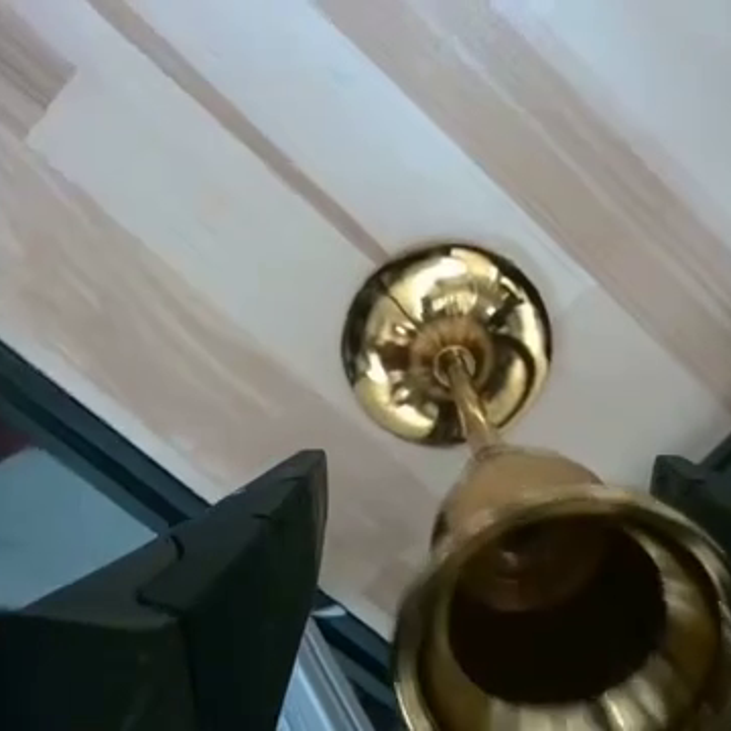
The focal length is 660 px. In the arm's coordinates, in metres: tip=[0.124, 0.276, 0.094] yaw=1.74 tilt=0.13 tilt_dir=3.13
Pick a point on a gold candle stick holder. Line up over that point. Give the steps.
Gold candle stick holder: at (571, 632)
Going straight down, the gripper lands at: (492, 479)
Error right in the image: about 0.006 m
Error up in the image: about -0.006 m
Image right, in the arm's axes = (cos(yaw), sin(yaw)) = (cos(1.74), sin(1.74)) = (-0.168, 0.986)
Image up, in the arm's axes = (-sin(yaw), cos(yaw)) = (-0.986, -0.168)
Move = error right * image right + error up * image up = 0.006 * (-0.168, 0.986) + (-0.006) * (-0.986, -0.168) = (0.005, 0.007) m
New position = tip + move = (0.124, 0.276) + (0.005, 0.007) = (0.129, 0.283) m
Distance to move = sqrt(0.005^2 + 0.007^2) = 0.009 m
Lined up to begin with (within 0.02 m)? 0.009 < 0.02, so yes
